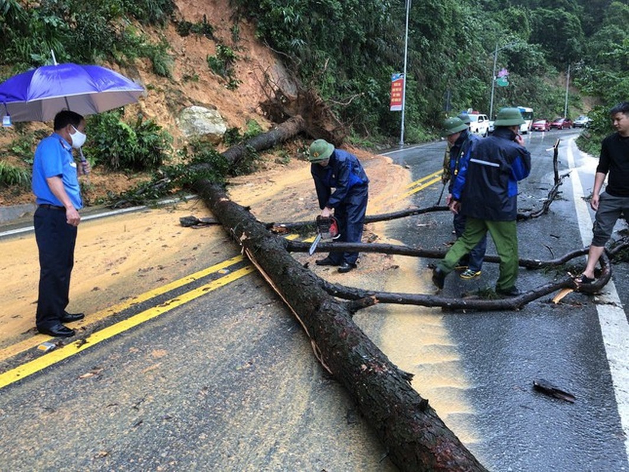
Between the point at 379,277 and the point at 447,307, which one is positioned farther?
the point at 379,277

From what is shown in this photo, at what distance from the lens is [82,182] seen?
8.62 m

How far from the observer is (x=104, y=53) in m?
11.4

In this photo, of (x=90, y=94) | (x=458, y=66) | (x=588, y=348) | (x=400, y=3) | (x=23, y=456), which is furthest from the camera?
(x=458, y=66)

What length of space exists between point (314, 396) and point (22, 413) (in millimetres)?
1753

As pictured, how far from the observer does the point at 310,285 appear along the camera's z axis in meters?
3.86

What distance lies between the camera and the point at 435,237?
6527mm

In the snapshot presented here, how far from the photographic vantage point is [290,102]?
15852 mm

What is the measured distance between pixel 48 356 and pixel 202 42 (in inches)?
569

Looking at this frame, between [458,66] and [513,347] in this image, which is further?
[458,66]

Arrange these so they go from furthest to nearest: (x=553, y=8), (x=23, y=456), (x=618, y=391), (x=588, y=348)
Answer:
(x=553, y=8) > (x=588, y=348) > (x=618, y=391) > (x=23, y=456)

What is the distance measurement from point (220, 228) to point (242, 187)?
3.15 metres

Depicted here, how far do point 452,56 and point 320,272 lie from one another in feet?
117

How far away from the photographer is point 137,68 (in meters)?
12.3

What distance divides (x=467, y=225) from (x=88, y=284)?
3.97 metres

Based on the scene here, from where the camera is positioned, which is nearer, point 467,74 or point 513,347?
point 513,347

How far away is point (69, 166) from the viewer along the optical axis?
3660mm

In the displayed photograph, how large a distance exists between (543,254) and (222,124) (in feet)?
31.5

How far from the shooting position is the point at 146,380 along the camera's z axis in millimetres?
3039

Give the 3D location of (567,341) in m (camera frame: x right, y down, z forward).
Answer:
(1.99, 0.83, 3.58)

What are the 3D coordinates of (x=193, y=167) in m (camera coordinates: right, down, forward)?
(-2.56, -1.44, 9.59)

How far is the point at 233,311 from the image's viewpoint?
4.11 meters

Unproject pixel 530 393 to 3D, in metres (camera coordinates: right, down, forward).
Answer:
(1.39, 1.02, 2.94)
